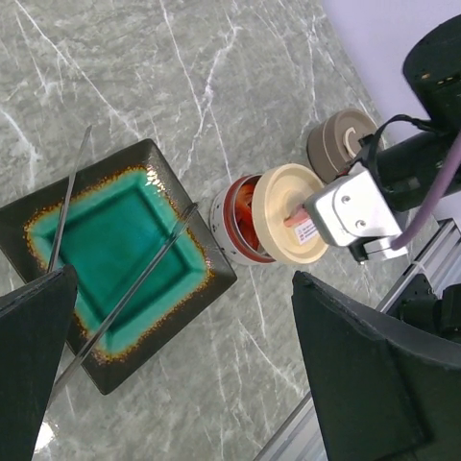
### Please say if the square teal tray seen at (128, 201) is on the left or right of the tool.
Left.

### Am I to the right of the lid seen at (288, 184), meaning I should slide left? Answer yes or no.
No.

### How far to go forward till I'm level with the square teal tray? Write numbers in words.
Twenty-two centimetres.

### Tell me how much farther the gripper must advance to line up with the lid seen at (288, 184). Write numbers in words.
Twenty-three centimetres.

